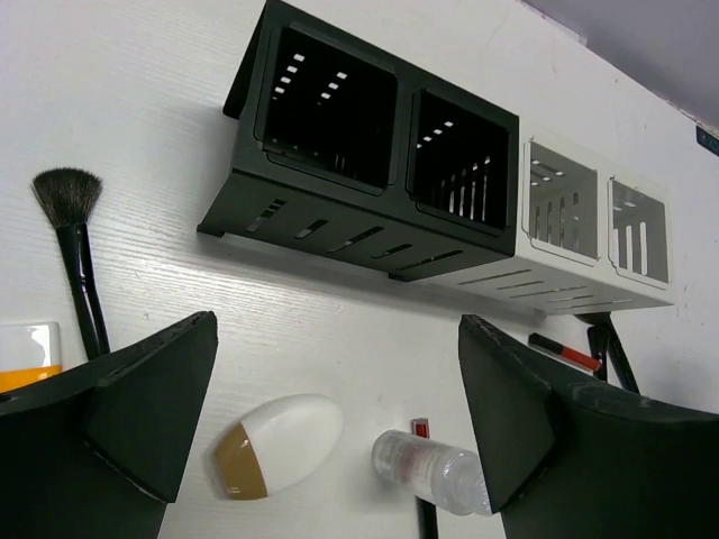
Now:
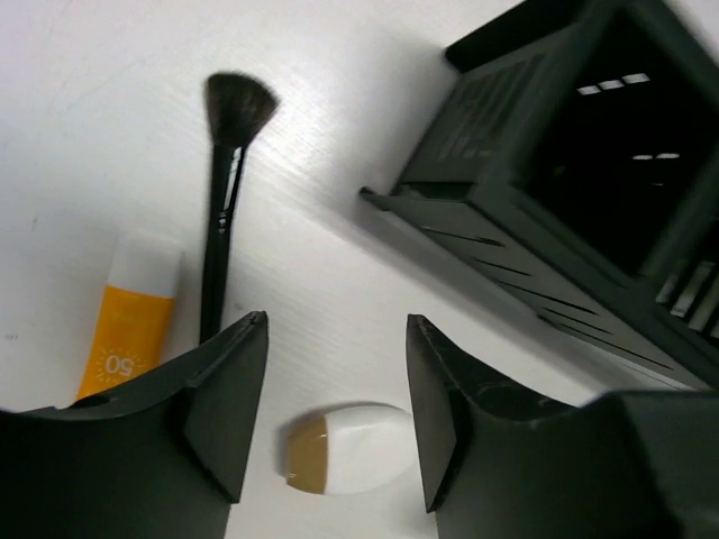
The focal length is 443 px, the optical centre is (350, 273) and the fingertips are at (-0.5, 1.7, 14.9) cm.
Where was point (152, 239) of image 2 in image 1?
[20, 323]
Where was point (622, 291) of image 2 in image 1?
[379, 198]
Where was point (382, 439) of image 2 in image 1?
[298, 422]
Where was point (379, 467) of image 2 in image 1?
[307, 449]
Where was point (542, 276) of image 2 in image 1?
[329, 215]
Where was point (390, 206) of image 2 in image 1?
[219, 224]
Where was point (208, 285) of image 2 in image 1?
[88, 337]
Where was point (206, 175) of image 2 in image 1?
[56, 257]
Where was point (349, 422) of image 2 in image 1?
[264, 419]
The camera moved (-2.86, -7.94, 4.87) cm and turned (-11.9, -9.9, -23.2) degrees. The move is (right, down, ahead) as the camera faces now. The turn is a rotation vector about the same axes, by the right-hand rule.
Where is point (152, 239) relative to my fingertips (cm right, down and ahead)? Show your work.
Same point in image 1: (20, 323)
Lens distortion: small
With the camera's turn undone = (20, 323) rotated by (11.9, 9.9, 23.2) degrees = (142, 123)
Shift in y = 123 - 239 = -116 px
Pixels from centre = 123 - 273 = -150 px
Depth = (focal length * move down - pixels from centre * move ahead) / shift = (443 * (-7.94) - (-150) * 4.87) / (-116) = (-3517.42 - (-730.5)) / (-116) = -2786.92 / (-116) = 24.0 cm
Right of the camera = (x - centre x) * depth / focal length = (152 - 350) * 24.0 / 443 = -10.7 cm
Down from the camera = (y - centre y) * depth / focal length = (239 - 273) * 24.0 / 443 = -1.8 cm
Offset = (right, down, depth) - fingertips = (-10.7, -1.8, 24.0) - (-0.5, 1.7, 14.9) = (-10.2, -3.5, 9.1) cm
Is that point where the fingertips would close? no
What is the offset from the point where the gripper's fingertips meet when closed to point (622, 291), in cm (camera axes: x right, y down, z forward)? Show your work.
Same point in image 1: (379, 198)
Lens distortion: small
With the camera's turn undone = (379, 198) rotated by (11.9, 9.9, 23.2) degrees = (509, 132)
Shift in y = 132 - 291 = -159 px
Pixels from centre = 132 - 273 = -141 px
Depth = (focal length * move down - pixels from centre * move ahead) / shift = (443 * (-7.94) - (-141) * 4.87) / (-159) = (-3517.42 - (-686.67)) / (-159) = -2830.75 / (-159) = 17.8 cm
Right of the camera ~ 11.1 cm
Down from the camera ~ 0.7 cm
Offset = (right, down, depth) - fingertips = (11.1, 0.7, 17.8) - (-0.5, 1.7, 14.9) = (11.6, -1.0, 2.9) cm
Is that point where the fingertips would close? no
